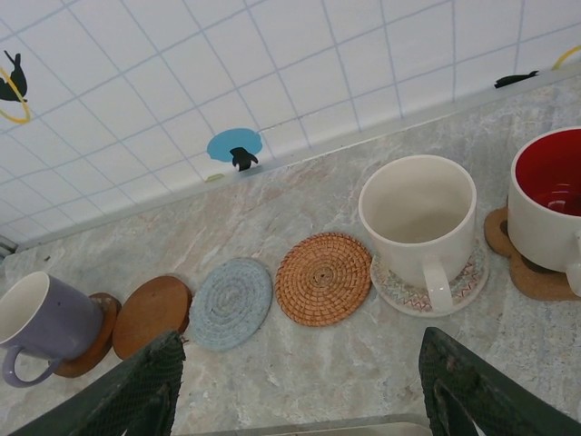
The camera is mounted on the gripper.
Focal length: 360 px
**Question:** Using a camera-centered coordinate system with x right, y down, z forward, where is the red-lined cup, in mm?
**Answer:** (206, -39, 287)

